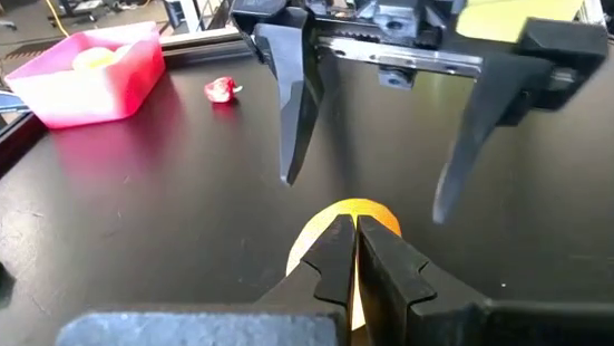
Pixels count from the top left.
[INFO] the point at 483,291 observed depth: 19.8 cm
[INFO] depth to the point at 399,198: 26.7 cm
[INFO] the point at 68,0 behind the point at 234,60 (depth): 400.1 cm
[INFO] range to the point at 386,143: 32.5 cm
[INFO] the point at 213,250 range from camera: 25.4 cm
